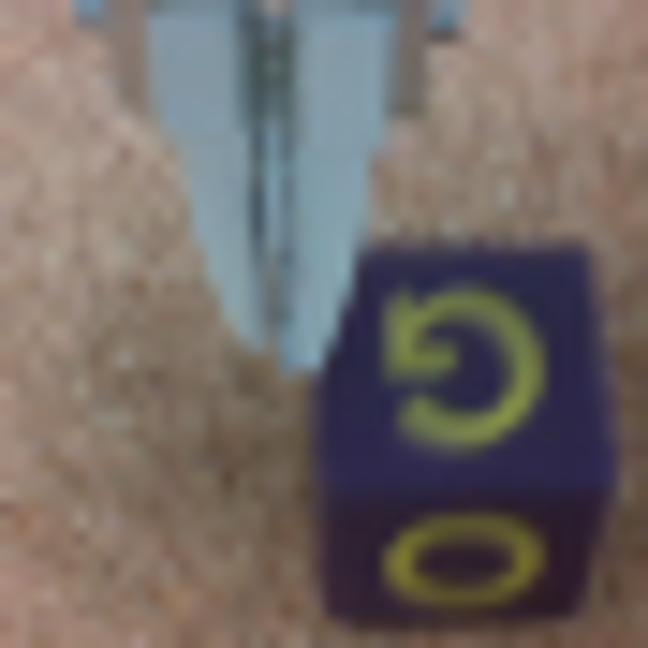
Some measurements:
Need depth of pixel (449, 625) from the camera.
About 7.8 inches

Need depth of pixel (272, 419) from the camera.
About 8.7 inches

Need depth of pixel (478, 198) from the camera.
About 9.3 inches

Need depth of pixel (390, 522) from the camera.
About 6.6 inches

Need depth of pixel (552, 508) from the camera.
About 6.5 inches

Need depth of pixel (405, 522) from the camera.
About 6.6 inches

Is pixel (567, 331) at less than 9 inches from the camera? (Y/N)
Y

